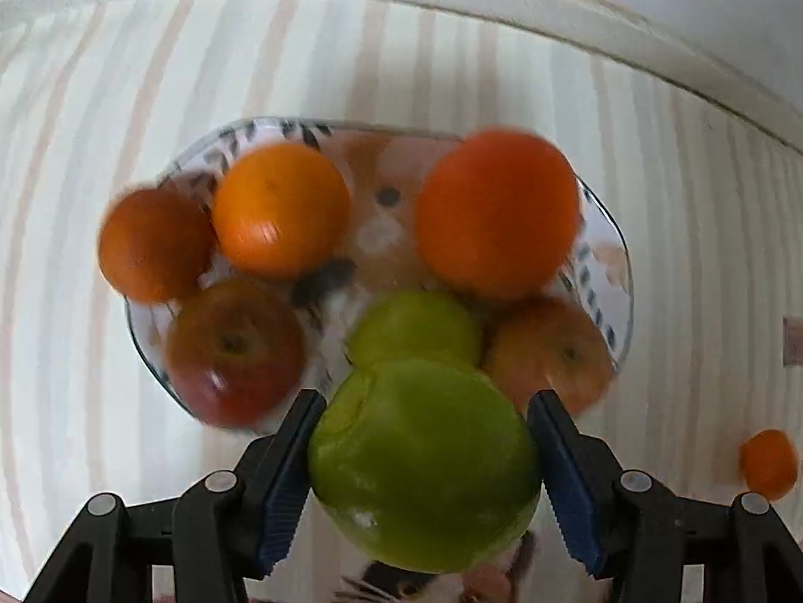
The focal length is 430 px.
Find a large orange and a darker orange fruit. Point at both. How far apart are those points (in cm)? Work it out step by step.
Large orange: pixel (495, 212), depth ≈ 17.0 cm
Darker orange fruit: pixel (153, 244), depth ≈ 14.5 cm
Gap across the image ≈ 13.7 cm
Depth gap = 17.0 - 14.5 = 2.5 cm
Total distance = sqrt(gap across the image^2 + depth gap^2) = sqrt(13.7^2 + 2.5^2) = 13.9 cm
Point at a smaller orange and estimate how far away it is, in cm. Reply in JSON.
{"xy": [278, 208], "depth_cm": 17.0}
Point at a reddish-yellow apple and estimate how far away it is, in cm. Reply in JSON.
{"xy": [552, 352], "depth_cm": 17.5}
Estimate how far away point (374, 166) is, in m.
0.23
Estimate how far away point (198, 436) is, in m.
0.20
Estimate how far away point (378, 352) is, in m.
0.18
